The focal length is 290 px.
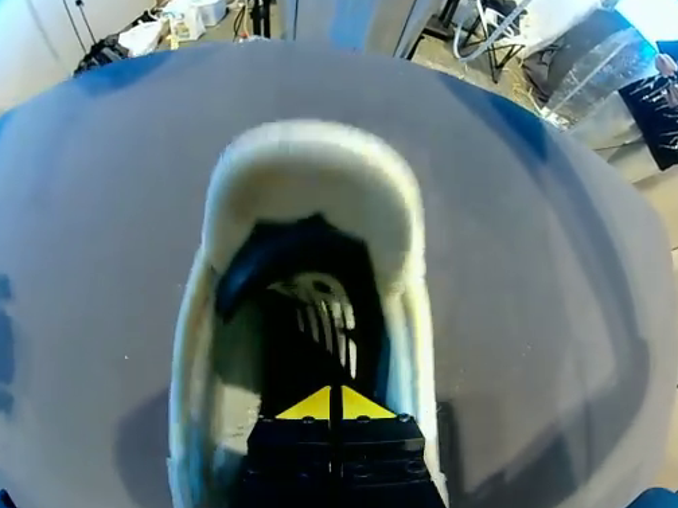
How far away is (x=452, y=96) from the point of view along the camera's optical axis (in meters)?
0.238

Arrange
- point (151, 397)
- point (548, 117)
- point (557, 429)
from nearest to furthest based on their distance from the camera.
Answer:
point (151, 397), point (557, 429), point (548, 117)

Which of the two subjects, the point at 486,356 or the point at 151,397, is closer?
the point at 151,397

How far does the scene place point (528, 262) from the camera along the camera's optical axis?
19.2 centimetres

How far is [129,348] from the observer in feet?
0.436

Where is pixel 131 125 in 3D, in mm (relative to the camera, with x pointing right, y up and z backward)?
(-178, 116, -179)

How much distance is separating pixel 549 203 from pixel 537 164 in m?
0.046

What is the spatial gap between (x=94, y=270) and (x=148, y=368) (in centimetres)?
8.0

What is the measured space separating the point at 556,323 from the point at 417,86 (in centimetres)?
24.6

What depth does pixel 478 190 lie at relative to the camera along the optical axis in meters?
0.204

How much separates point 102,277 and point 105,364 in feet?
0.191

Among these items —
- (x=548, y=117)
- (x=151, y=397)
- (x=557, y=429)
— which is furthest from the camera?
(x=548, y=117)

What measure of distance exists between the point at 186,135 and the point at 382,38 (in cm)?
49.6

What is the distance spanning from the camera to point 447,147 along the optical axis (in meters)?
0.212

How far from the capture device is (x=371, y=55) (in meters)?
0.239

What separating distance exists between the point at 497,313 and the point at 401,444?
0.479 feet

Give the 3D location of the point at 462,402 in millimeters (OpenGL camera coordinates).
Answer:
(80, -94, -152)

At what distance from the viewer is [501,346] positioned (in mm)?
168

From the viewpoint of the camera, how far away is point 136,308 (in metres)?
0.141

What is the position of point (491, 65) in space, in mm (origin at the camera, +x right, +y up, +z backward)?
(1163, 1494, -1603)

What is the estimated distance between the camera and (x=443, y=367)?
0.518 feet

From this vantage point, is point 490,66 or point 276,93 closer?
point 276,93

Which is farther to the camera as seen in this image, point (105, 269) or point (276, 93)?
point (276, 93)
